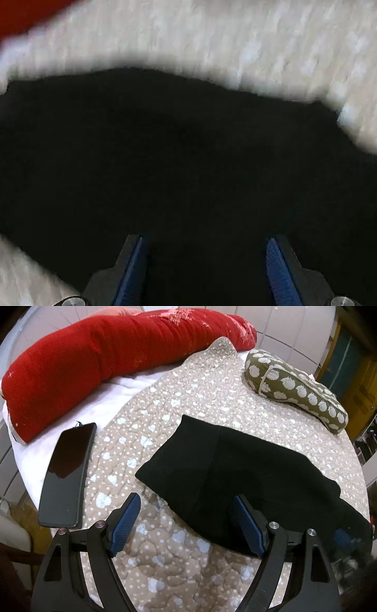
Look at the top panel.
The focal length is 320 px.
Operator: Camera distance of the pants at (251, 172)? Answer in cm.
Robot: The pants at (251, 172) lies at roughly 15.3 centimetres from the camera.
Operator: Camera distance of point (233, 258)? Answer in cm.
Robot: Point (233, 258) lies at roughly 13.1 centimetres from the camera.
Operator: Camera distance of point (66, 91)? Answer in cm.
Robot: Point (66, 91) lies at roughly 22.2 centimetres from the camera.
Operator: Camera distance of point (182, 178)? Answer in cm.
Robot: Point (182, 178) lies at roughly 16.2 centimetres from the camera.
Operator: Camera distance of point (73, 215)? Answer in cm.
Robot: Point (73, 215) lies at roughly 16.7 centimetres from the camera.
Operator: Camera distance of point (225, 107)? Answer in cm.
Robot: Point (225, 107) lies at roughly 17.9 centimetres from the camera.
